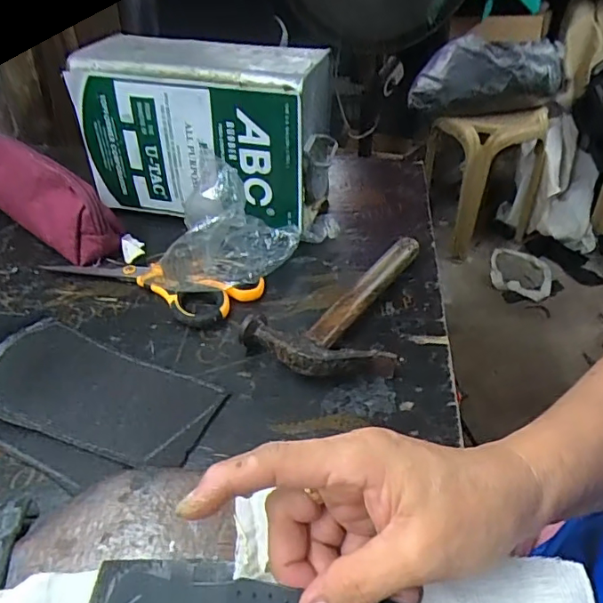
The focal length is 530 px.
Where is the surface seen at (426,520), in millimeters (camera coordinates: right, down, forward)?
(52, 91, 223)

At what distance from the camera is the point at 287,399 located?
377 millimetres

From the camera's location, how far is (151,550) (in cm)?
27.8

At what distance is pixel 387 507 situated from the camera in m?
0.228

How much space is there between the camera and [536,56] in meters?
1.388

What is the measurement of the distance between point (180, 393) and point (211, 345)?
59 mm

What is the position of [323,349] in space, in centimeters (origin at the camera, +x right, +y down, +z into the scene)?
(1.6, 3.4, 38.6)

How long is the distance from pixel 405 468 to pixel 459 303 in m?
1.432

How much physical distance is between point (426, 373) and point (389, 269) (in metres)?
0.110

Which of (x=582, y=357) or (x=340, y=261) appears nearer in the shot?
(x=340, y=261)

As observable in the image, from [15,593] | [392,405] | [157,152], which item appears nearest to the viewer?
[15,593]

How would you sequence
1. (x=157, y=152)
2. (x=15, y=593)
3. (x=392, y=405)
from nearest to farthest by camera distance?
1. (x=15, y=593)
2. (x=392, y=405)
3. (x=157, y=152)

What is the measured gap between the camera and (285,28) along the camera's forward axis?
213.1 cm

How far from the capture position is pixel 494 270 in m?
1.643

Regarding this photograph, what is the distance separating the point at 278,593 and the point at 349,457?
0.244 ft

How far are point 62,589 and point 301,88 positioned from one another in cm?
38.8

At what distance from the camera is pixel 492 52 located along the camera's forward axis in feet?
4.473

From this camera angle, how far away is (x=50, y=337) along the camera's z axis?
1.331ft

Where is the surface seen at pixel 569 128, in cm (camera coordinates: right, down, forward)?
(80.3, -51.8, 160.0)

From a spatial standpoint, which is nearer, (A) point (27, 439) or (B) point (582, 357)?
(A) point (27, 439)

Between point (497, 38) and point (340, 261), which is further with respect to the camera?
point (497, 38)

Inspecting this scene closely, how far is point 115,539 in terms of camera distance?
11.13 inches

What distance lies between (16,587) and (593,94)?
1703mm
